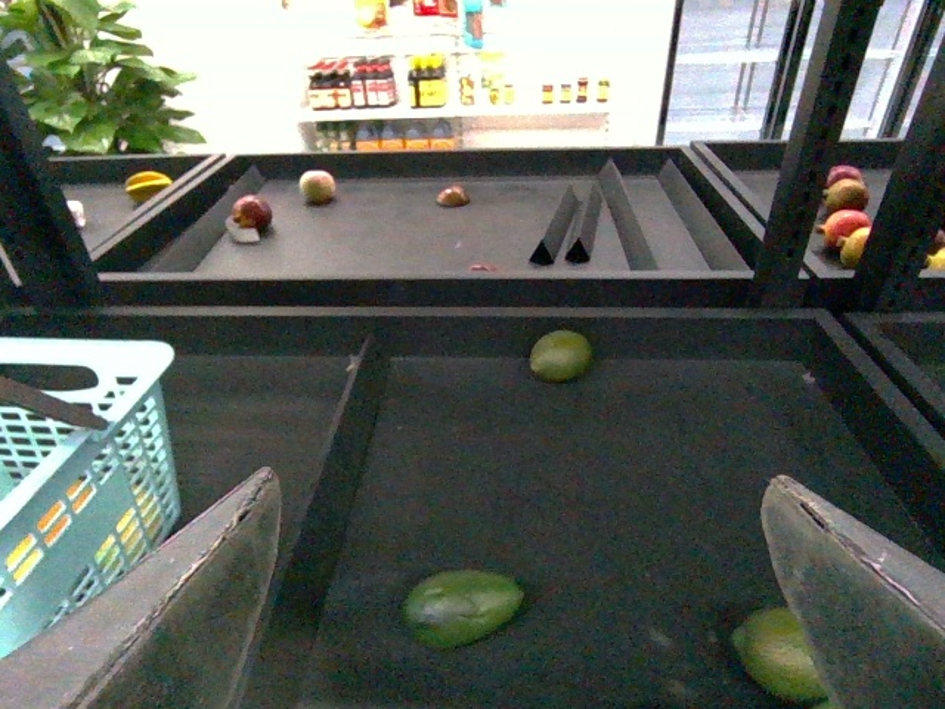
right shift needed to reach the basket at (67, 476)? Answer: No.
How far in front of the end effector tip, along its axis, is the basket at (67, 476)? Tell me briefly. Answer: Looking down the gripper's axis, the fingertips are behind the basket at (67, 476) by 23.3 cm.
